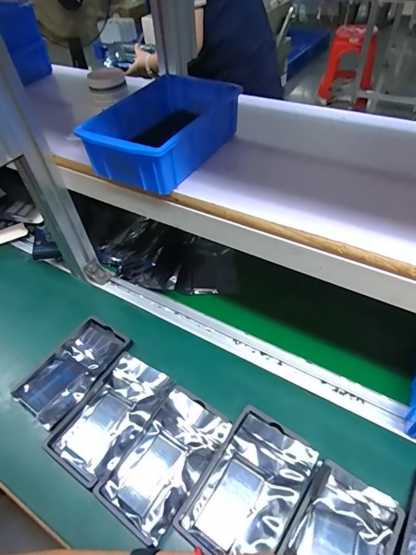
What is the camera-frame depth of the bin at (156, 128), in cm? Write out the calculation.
Edges: (95, 173), (239, 87)
True span across the line of sight: about 22.3 cm
Span in pixels = sqrt((239 - 95)^2 + (173 - 87)^2) = 168 px
Focal length: about 350 px
Distance = focal length * true span / span in pixels = 350 * 22.3 / 168 = 46.5 cm
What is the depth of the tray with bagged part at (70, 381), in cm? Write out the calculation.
Edges: (30, 413), (113, 329)
True span across the line of sight: about 17.5 cm
Span in pixels = sqrt((113 - 30)^2 + (413 - 329)^2) = 118 px
Distance = focal length * true span / span in pixels = 350 * 17.5 / 118 = 51.9 cm
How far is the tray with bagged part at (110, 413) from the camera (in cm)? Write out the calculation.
Edges: (154, 369), (68, 471)
True span across the line of sight: about 17.9 cm
Span in pixels = sqrt((154 - 68)^2 + (471 - 369)^2) = 133 px
Distance = focal length * true span / span in pixels = 350 * 17.9 / 133 = 47.1 cm
